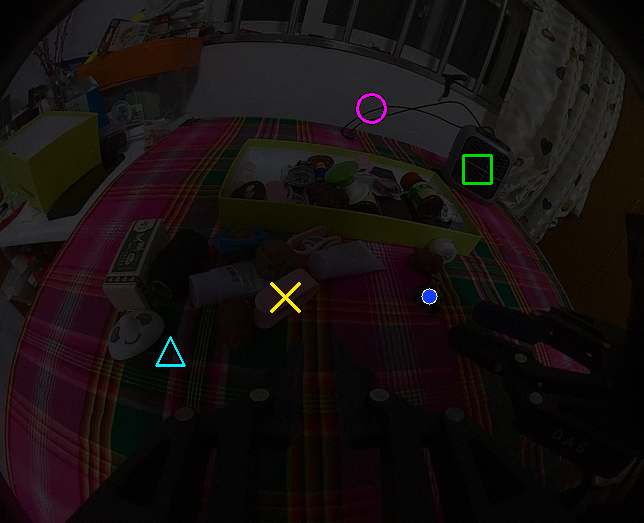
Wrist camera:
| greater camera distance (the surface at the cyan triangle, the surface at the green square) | The surface at the green square |
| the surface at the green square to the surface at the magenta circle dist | 0.365 m |
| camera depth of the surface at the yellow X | 0.154 m |
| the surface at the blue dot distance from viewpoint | 0.200 m |
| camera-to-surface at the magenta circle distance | 0.541 m |
